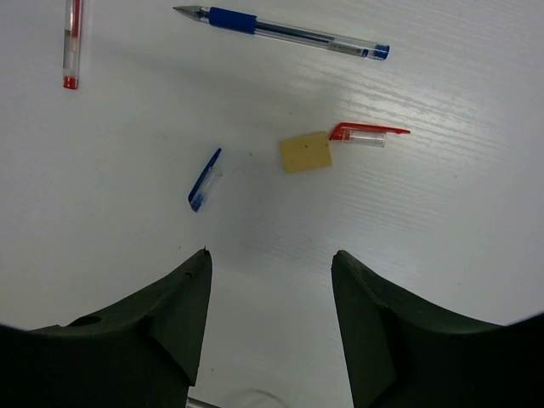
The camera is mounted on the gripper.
(1) Suppose you tipped the photo onto its side so its top edge faced right. Which of the beige eraser at (307, 152) or the red pen at (74, 38) would sit nearer the left edge?
Solution: The beige eraser
(2) Facing the camera, which way do I nudge the beige eraser at (307, 152) so it gets nearer the red pen at (74, 38), my left or right?
Solution: Right
(3) Which way, right or left in the camera view, would the blue pen at (219, 17) need to slide to close the horizontal gap with the beige eraser at (307, 152)?
Solution: Right
